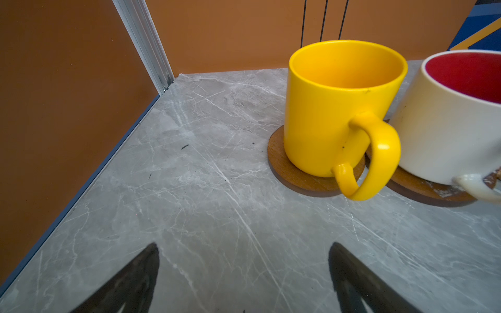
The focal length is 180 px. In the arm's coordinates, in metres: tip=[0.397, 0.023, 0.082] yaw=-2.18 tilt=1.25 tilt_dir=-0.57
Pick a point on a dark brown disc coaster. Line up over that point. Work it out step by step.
Dark brown disc coaster: pixel (314, 186)
Going straight down, the gripper lands at: (251, 284)
Error right in the image ≈ 0.068 m
Error up in the image ≈ 0.074 m
Image right, in the arm's axes = (cos(yaw), sin(yaw)) = (cos(-2.18), sin(-2.18)) = (-0.572, -0.820)
Image up, in the arm's axes = (-sin(yaw), cos(yaw)) = (0.820, -0.572)
Move = error right * image right + error up * image up = 0.068 * (-0.572, -0.820) + 0.074 * (0.820, -0.572) = (0.022, -0.098) m
Target = tip + move = (0.397, 0.023) + (0.022, -0.098) = (0.419, -0.075) m
Distance to move = sqrt(0.022^2 + (-0.098)^2) = 0.100 m
Lined up before the move (within 0.02 m)? 0.100 >= 0.02, so no
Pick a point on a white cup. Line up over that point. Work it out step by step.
White cup: pixel (446, 119)
Going straight down, the gripper lands at: (251, 284)
Error right in the image ≈ 0.154 m
Error up in the image ≈ 0.078 m
Image right, in the arm's axes = (cos(yaw), sin(yaw)) = (cos(-2.18), sin(-2.18)) = (-0.572, -0.820)
Image up, in the arm's axes = (-sin(yaw), cos(yaw)) = (0.820, -0.572)
Move = error right * image right + error up * image up = 0.154 * (-0.572, -0.820) + 0.078 * (0.820, -0.572) = (-0.024, -0.171) m
Target = tip + move = (0.397, 0.023) + (-0.024, -0.171) = (0.373, -0.148) m
Distance to move = sqrt((-0.024)^2 + (-0.171)^2) = 0.173 m
Lined up before the move (within 0.02 m)? 0.173 >= 0.02, so no
